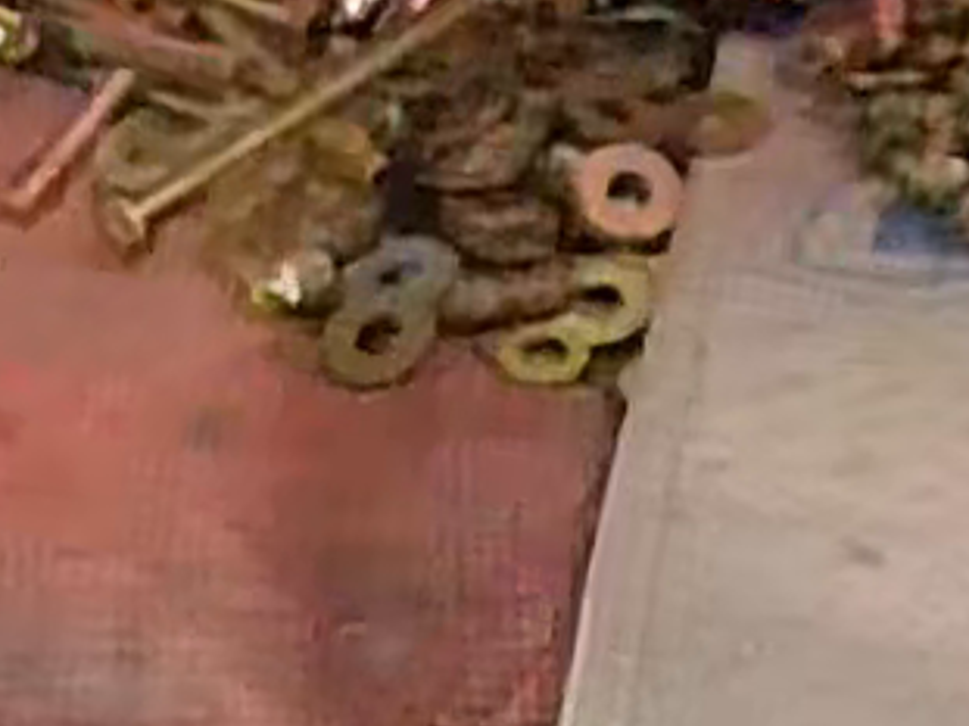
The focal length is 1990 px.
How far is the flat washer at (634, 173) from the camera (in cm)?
46.4
